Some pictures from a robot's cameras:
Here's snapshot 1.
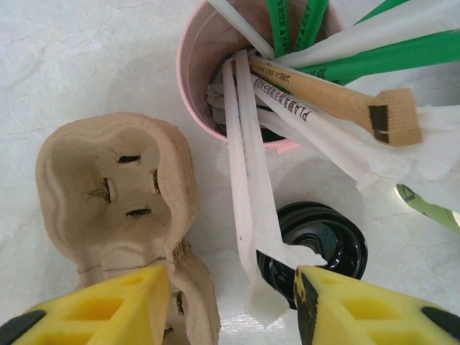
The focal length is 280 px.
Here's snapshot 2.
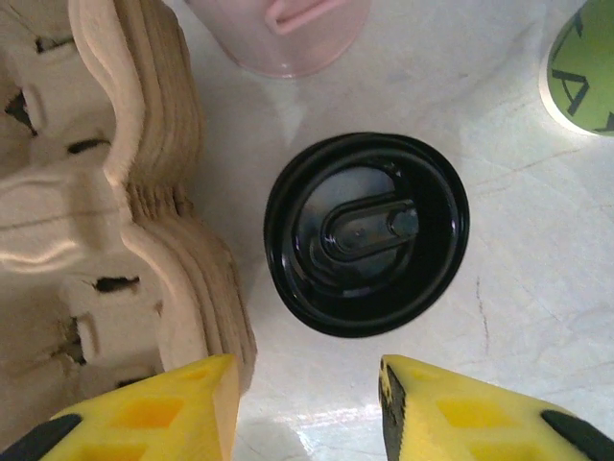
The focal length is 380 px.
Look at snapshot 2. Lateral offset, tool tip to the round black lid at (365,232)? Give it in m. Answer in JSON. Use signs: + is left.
{"left_m": -0.027}
